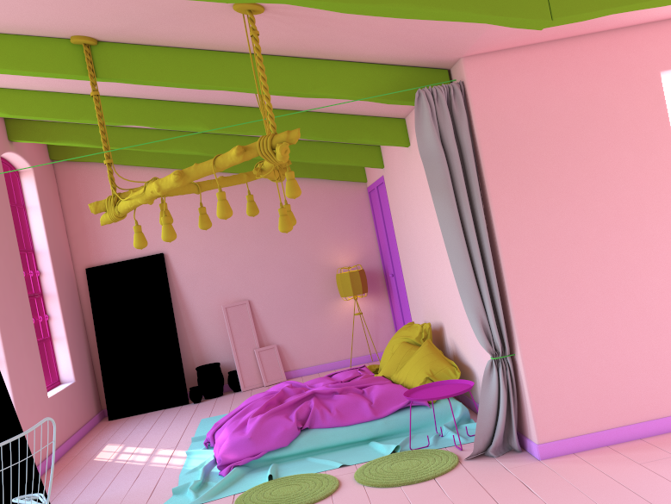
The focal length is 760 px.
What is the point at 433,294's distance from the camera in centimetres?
812

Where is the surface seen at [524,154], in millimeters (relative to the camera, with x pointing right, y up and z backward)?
(1356, 697, -5512)

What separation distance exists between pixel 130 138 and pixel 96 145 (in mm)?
428

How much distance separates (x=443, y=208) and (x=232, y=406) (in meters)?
5.44

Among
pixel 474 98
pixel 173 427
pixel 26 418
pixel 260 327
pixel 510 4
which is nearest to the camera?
pixel 510 4

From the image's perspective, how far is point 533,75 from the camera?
553cm

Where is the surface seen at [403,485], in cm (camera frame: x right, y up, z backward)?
(49, -168, -549)

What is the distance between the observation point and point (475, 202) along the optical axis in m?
5.53

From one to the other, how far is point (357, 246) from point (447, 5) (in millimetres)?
7802

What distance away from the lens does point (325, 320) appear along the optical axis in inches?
449

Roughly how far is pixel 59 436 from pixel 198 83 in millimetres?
5277

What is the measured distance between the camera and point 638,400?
5558 millimetres

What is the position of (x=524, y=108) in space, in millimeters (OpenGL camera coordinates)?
(1351, 1031, -5517)

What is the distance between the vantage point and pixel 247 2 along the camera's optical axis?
3.77 meters

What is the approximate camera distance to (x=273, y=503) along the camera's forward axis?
18.2ft

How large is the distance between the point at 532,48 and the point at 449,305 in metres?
2.80

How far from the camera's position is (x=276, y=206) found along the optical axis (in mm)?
11375

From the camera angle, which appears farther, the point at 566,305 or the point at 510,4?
the point at 566,305

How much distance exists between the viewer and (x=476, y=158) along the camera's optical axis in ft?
18.4

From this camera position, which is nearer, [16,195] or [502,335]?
[502,335]

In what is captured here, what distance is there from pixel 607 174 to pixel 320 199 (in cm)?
627

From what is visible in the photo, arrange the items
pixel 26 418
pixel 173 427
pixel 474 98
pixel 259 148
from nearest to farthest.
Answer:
pixel 259 148 → pixel 474 98 → pixel 26 418 → pixel 173 427

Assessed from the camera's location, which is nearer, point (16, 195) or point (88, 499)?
point (88, 499)
